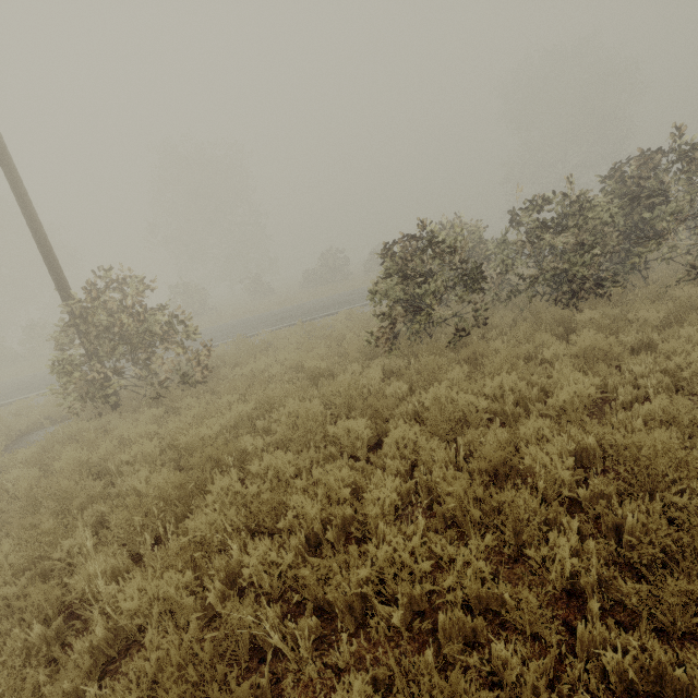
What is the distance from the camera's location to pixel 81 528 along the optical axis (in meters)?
3.93

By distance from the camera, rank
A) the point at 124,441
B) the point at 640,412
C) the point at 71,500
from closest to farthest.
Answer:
1. the point at 640,412
2. the point at 71,500
3. the point at 124,441

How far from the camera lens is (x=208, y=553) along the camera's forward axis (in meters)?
3.62

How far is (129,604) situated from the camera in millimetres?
2916

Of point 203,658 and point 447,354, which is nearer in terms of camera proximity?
point 203,658

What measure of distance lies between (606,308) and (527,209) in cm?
342

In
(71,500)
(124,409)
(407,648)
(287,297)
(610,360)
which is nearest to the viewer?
(407,648)

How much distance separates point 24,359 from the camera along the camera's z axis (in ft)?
80.8

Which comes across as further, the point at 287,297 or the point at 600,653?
the point at 287,297

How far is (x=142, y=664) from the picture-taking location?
2.40 m

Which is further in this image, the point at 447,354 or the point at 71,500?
the point at 447,354

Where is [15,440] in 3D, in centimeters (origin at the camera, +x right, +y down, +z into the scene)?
(-923, 252, 967)

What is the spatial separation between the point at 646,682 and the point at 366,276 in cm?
2809

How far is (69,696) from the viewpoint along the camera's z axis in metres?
2.61

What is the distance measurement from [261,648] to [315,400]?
150 inches

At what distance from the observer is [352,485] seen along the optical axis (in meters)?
3.83

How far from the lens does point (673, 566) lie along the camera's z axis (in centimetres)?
247

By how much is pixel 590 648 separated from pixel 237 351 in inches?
462

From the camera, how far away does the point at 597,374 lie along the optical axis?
539cm

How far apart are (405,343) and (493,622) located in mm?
6033

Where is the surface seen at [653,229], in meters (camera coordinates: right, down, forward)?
(8.19, -3.21, 9.38)

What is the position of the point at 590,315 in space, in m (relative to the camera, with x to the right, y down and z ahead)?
(4.95, -0.68, 7.16)

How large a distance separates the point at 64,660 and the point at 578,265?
32.1 feet
